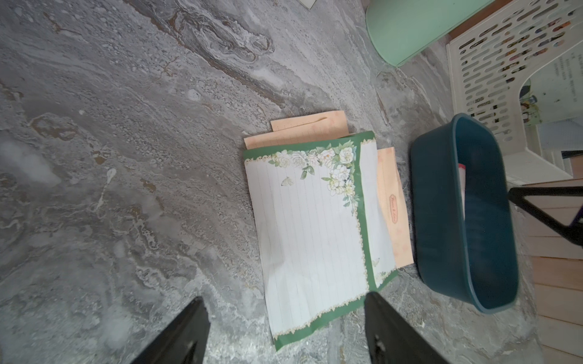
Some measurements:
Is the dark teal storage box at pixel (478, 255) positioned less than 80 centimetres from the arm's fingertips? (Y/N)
Y
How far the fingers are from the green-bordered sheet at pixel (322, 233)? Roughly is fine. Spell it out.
Eleven centimetres
